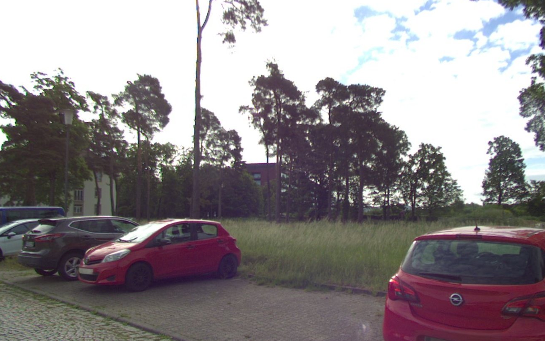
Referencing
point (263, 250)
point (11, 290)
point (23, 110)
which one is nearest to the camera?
point (11, 290)

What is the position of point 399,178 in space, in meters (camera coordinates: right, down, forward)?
(16.40, 0.98, 54.01)

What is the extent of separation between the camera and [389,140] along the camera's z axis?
165 ft

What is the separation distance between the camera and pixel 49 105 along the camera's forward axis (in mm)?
39913

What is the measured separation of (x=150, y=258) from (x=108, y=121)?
65021mm

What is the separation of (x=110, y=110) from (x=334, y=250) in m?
68.8

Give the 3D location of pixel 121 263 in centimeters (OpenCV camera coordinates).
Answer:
(-309, 183, 847)

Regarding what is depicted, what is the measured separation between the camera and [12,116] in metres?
37.4

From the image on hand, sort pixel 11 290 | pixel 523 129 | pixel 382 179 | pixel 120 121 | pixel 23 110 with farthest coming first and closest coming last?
pixel 120 121 > pixel 382 179 > pixel 523 129 > pixel 23 110 > pixel 11 290

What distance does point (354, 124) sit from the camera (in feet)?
173

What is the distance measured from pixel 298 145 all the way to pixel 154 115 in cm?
1973

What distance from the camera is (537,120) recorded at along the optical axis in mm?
42218

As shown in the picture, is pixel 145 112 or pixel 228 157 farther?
pixel 228 157

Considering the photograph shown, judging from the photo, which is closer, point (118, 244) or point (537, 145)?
point (118, 244)

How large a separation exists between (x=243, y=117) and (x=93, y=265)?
59668 mm

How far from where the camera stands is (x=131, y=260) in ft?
28.0

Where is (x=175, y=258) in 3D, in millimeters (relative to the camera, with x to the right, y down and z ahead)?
(-2186, 1924, 9309)

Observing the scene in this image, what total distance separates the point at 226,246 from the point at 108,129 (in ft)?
222

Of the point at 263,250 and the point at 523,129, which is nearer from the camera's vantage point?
the point at 263,250

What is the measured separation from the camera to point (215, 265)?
10.2 metres

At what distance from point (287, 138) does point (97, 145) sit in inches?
1733

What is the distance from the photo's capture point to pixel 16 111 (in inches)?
1529

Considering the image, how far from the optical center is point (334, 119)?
55935 millimetres
